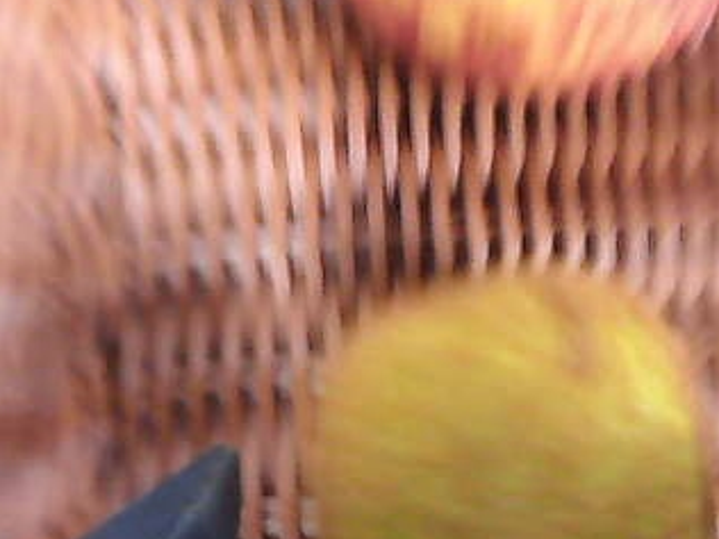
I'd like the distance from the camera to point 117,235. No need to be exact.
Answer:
I'd say 7 inches.
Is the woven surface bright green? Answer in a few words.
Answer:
No, it's pinkish brown.
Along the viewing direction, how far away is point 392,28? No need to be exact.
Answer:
Approximately 6 inches.
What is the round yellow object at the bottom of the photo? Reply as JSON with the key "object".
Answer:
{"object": "a round yellow fruit, possibly an apple"}
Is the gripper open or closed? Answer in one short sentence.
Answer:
I can't tell, because only one dark fingertip is in view.
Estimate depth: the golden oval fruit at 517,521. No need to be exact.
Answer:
Depth: 5 inches.
